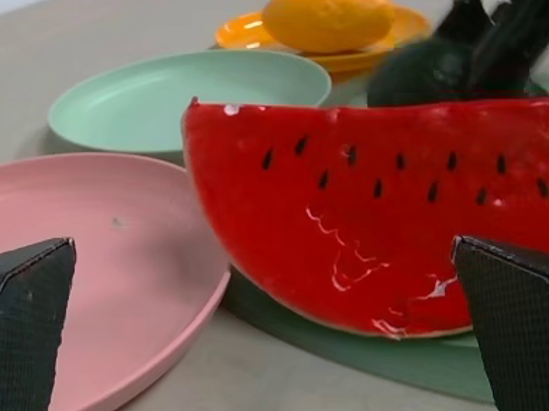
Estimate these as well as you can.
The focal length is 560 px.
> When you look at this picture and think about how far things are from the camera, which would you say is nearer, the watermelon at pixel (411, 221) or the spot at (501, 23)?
watermelon at pixel (411, 221)
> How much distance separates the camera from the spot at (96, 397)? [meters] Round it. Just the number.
0.17
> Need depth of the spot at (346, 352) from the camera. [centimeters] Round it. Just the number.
20
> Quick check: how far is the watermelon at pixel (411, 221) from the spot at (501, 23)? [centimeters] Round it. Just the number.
13
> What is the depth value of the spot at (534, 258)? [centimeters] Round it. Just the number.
9
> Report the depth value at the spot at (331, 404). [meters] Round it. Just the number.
0.19
